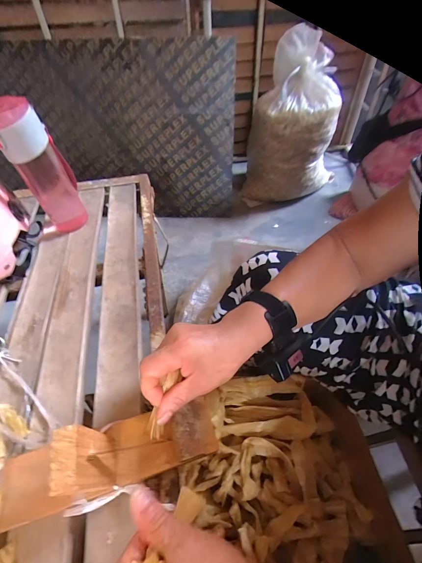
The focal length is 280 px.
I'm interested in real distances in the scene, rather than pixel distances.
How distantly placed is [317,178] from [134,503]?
155.4cm

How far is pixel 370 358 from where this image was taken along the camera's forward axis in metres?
0.390

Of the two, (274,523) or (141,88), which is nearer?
(274,523)

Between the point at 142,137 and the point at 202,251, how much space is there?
555 mm

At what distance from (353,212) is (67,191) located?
818 millimetres

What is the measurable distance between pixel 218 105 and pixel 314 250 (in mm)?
1093

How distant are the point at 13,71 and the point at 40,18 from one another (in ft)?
0.720

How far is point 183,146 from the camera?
1.210m

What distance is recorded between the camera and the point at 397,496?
0.589m

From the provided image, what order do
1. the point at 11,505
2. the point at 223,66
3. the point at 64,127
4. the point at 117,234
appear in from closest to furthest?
the point at 11,505
the point at 117,234
the point at 64,127
the point at 223,66

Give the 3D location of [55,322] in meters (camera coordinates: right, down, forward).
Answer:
(-0.236, 0.062, 0.418)

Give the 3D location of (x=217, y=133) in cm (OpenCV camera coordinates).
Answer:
(2.6, -63.7, 118.9)

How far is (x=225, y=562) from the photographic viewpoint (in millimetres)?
193

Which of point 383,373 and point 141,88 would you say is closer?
point 383,373

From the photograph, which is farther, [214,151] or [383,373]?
[214,151]

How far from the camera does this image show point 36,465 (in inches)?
11.06

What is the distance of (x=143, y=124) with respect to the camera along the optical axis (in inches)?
46.19

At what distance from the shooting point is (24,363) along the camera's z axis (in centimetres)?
37.4

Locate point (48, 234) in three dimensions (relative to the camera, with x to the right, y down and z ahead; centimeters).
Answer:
(-32.6, -9.4, 55.4)

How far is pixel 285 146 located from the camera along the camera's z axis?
4.088ft

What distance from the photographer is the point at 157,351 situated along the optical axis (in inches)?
10.37

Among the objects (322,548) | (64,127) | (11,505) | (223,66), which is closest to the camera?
(11,505)

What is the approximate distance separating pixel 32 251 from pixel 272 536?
1.977 feet
